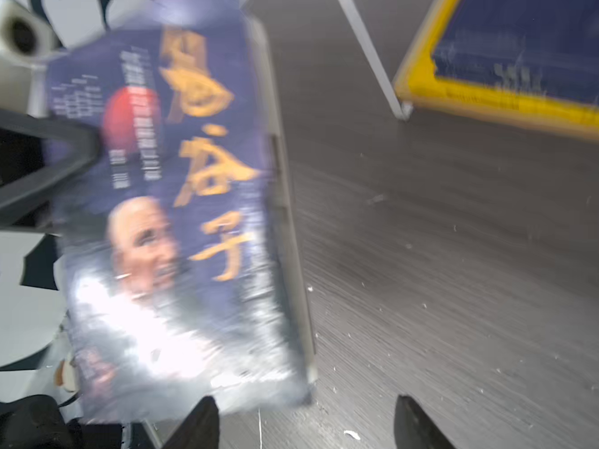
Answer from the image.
Q1. Which is nearer to us in this shot, the surface at (537, 373) or the surface at (372, 174)?
A1. the surface at (537, 373)

Q2. Which one is deeper in the image, the surface at (513, 361) or the surface at (27, 421)?
A2. the surface at (27, 421)

Q3. Less than 8 centimetres from the camera: is that where the surface at (158, 142) is? Return a boolean.
A3. false

Q4. The surface at (537, 373) is how far from the surface at (501, 152)? A rough figure will do. Write numbers in words.
A4. seventeen centimetres

Q5. the depth at the surface at (501, 152)? A rough figure will do. Write numbers in words.
A5. twenty-seven centimetres

Q6. 20 centimetres: is the surface at (480, 124) farther than that from the camera? Return a boolean.
A6. true

